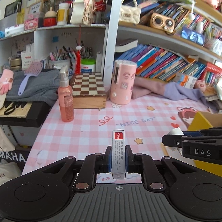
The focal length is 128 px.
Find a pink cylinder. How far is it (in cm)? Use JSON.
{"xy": [123, 82], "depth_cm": 44.3}
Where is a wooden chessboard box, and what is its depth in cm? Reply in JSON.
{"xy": [89, 90], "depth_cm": 45.9}
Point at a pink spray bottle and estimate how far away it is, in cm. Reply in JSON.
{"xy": [66, 101], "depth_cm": 33.1}
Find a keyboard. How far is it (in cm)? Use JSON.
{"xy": [20, 109], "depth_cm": 36.5}
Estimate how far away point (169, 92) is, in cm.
60.0
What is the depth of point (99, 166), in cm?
9.6
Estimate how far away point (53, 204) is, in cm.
4.2
